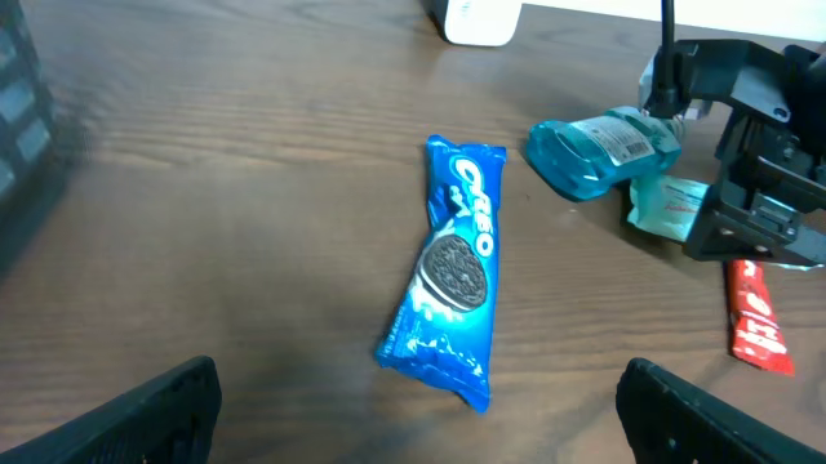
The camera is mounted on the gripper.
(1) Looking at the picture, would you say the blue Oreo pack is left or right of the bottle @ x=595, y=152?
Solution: left
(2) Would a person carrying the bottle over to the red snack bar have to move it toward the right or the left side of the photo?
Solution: right
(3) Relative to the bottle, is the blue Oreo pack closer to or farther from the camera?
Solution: closer
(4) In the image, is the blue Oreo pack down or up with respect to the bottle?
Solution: down
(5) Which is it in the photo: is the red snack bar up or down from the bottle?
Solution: down
